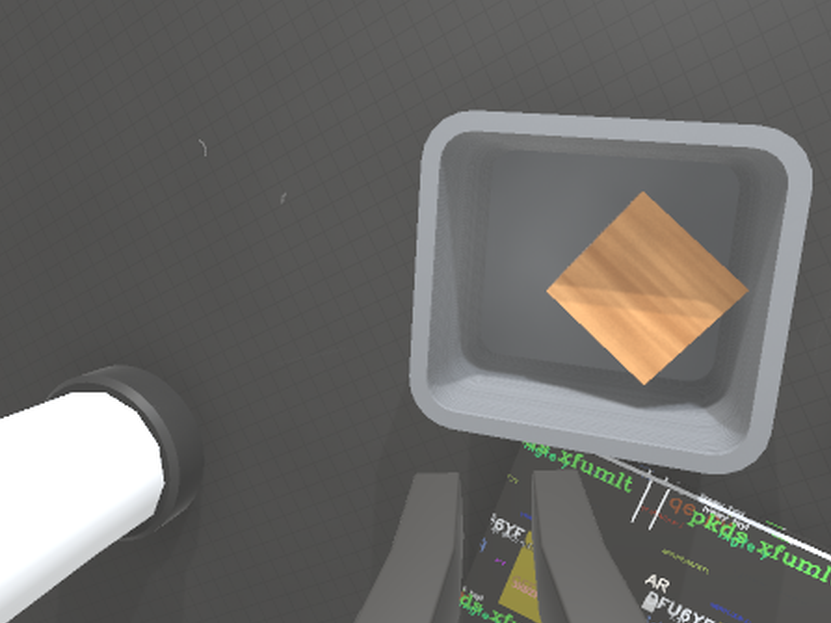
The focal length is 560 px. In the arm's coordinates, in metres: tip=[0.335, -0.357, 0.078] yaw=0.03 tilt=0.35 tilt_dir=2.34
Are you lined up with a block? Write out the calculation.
Block: pixel (646, 289)
Where the gripper would land: (564, 347)
Gap right in the picture ≈ 0.032 m
Gap up in the picture ≈ 0.033 m
Picture right, in the arm's axes = (cos(yaw), sin(yaw)) = (cos(0.03), sin(0.03)) = (1.000, 0.030)
Picture up, in the arm's axes = (-sin(yaw), cos(yaw)) = (-0.030, 1.000)
Move = gap right * picture right + gap up * picture up = 0.032 * (1.000, 0.030) + 0.033 * (-0.030, 1.000) = (0.031, 0.034) m
Target = tip + move = (0.335, -0.357) + (0.031, 0.034) = (0.366, -0.323) m
Length of the move = sqrt(0.031^2 + 0.034^2) = 0.046 m
Lined up (within 0.02 m)? 0.046 >= 0.02, so no
